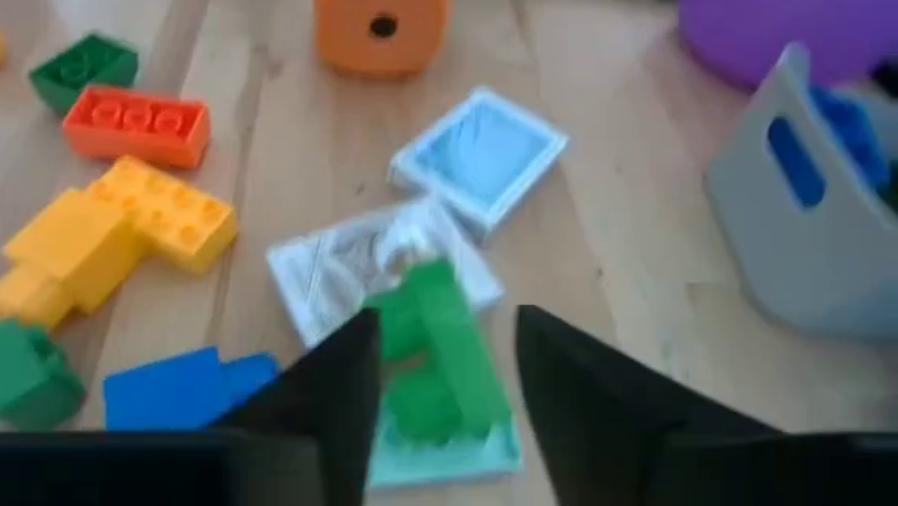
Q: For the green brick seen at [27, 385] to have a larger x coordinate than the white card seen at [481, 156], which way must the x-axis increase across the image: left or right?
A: left
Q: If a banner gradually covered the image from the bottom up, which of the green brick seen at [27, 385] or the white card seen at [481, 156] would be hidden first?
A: the green brick
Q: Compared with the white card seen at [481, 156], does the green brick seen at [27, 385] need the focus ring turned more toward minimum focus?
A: yes
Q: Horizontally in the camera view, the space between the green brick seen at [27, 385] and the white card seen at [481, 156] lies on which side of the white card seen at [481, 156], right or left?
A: left
